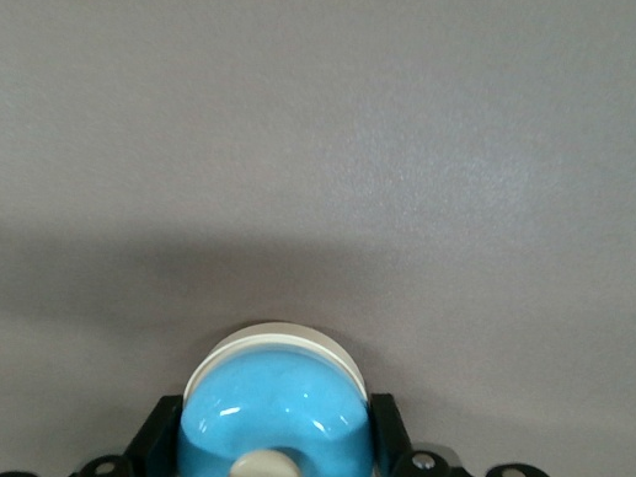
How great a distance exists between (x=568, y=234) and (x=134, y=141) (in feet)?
0.505

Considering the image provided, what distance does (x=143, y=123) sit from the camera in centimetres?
16.3

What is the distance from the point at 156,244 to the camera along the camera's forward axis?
0.539ft

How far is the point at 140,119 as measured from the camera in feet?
0.535

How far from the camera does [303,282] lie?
166mm

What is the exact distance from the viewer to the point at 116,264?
0.164 meters

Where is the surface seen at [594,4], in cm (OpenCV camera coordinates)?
(9.4, -8.0, 16.4)

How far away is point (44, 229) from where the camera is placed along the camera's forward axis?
0.537ft

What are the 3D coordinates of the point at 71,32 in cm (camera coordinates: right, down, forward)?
(-8.5, -7.1, 16.2)

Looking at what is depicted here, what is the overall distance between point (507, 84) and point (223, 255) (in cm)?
11.4

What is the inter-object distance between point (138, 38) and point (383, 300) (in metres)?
0.124

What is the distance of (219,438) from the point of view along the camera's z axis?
0.124 metres

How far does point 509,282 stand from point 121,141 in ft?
0.471

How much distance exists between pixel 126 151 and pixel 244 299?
6.6 cm

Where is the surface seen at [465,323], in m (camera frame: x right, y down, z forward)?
(0.051, 0.030, 0.167)

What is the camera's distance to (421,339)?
167mm

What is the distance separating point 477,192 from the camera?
0.165m
